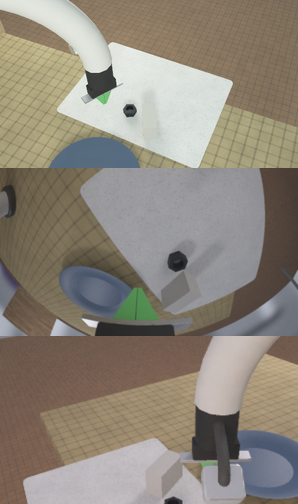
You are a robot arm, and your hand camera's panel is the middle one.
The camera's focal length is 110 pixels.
Prompt: Check whether the nut sits less than 4 centimeters away from the jaw tips.
a. No b. Yes
Response: a. No

Prompt: Where's the plate relative to the claw, left or right?
a. right b. left
Response: b. left

Prompt: Camera view: the block left or right of the gripper?
a. right b. left
Response: a. right

Prompt: find the forward offset of the plate from the fingertips along the approach axis
a. 13.3 centimeters b. 22.4 centimeters c. 4.7 centimeters d. 8.0 centimeters
Response: d. 8.0 centimeters

